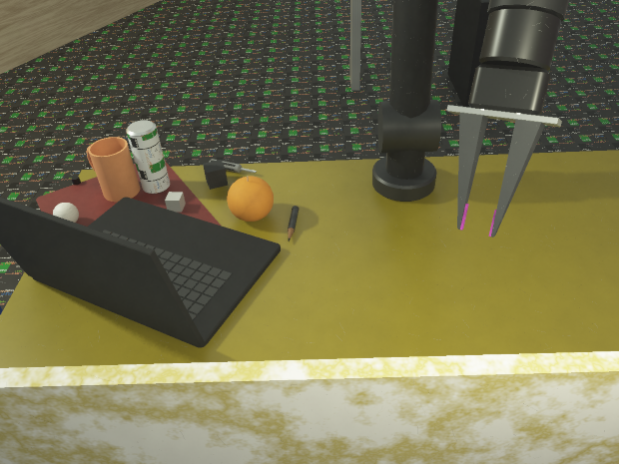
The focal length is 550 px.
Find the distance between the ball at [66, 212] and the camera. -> 96.3 centimeters
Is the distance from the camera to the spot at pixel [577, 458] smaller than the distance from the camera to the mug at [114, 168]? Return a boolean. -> true
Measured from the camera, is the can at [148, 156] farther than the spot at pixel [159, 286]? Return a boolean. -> true
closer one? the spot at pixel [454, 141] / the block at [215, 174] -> the block at [215, 174]
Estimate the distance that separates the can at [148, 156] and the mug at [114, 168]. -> 6.5 centimeters
